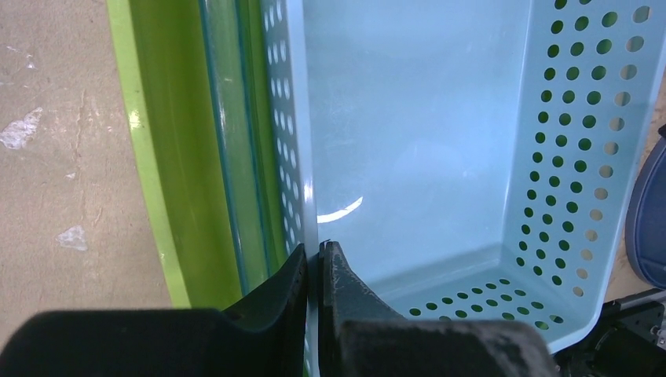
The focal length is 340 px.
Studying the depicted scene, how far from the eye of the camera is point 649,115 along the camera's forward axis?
190mm

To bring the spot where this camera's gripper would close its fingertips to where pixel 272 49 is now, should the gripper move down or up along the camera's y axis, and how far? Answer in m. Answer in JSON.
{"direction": "up", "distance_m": 0.089}

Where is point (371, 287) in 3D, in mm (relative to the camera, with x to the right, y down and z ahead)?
(26, 73, 260)

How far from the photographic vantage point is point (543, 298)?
10.19 inches

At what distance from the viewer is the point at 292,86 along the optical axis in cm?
12.8

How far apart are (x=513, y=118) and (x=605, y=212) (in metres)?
0.09

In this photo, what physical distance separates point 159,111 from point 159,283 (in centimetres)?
14.2

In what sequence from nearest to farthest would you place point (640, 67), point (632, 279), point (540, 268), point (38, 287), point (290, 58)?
point (290, 58)
point (640, 67)
point (38, 287)
point (540, 268)
point (632, 279)

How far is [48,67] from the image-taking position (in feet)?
0.63

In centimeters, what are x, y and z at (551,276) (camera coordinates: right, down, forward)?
(16.3, 6.4, 25.5)

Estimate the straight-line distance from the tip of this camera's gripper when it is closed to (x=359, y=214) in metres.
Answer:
0.10

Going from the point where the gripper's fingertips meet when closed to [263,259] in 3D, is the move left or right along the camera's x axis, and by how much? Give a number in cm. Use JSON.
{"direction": "left", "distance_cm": 3.9}

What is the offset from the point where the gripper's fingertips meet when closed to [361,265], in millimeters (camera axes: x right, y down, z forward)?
(25, 30, 104)

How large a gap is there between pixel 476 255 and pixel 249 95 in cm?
22.7

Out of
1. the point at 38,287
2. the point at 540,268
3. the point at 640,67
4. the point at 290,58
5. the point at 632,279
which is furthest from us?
the point at 632,279

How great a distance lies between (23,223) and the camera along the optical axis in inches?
8.10

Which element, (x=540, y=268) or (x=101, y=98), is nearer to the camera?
(x=101, y=98)

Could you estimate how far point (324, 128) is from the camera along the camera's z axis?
8.45 inches

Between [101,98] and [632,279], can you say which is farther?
[632,279]

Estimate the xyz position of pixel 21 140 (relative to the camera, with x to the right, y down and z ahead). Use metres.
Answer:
(-0.185, -0.030, 0.195)

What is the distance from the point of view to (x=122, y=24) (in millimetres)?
132

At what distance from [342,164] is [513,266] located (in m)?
0.18

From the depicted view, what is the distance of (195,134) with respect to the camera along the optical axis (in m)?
0.18

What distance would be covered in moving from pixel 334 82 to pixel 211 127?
0.258ft

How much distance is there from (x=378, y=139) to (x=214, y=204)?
0.11 meters

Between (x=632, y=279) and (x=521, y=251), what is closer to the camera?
(x=521, y=251)

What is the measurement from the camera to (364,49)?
0.21 meters
